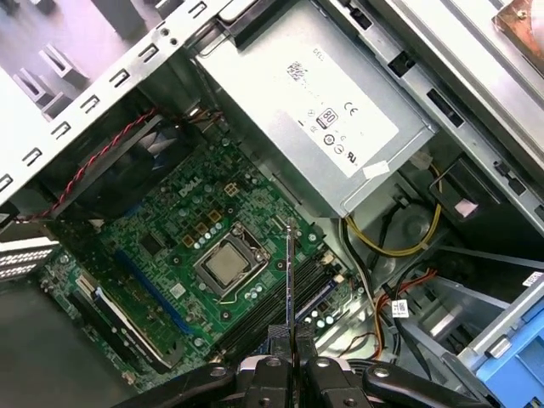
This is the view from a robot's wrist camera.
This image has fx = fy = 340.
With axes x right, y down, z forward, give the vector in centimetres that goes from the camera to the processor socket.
(-3.4, 5.1, 33.8)
